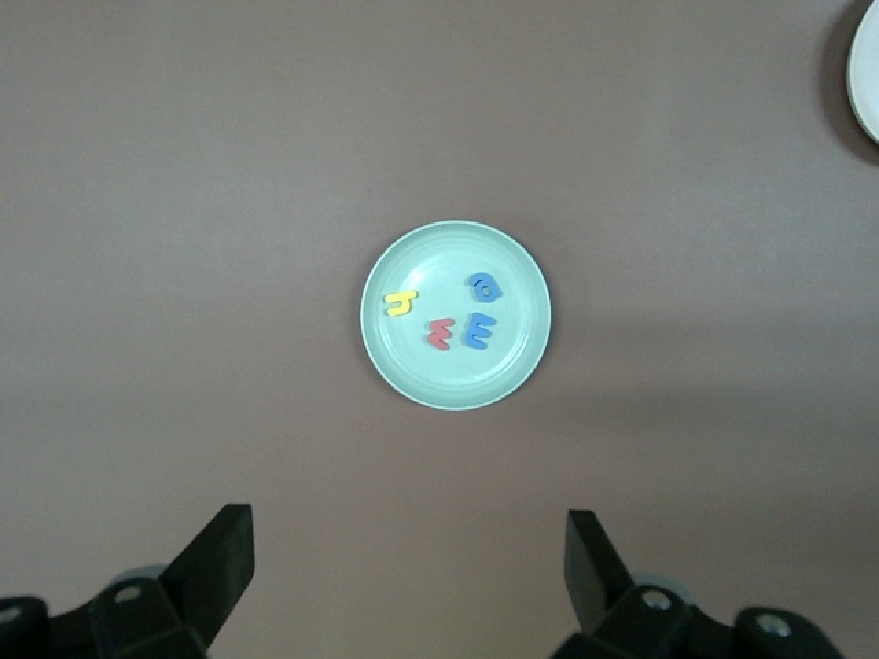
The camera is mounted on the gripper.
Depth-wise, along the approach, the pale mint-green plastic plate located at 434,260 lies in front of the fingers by 16.6 inches.
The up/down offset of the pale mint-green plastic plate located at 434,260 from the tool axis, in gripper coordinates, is 4.2 inches up.
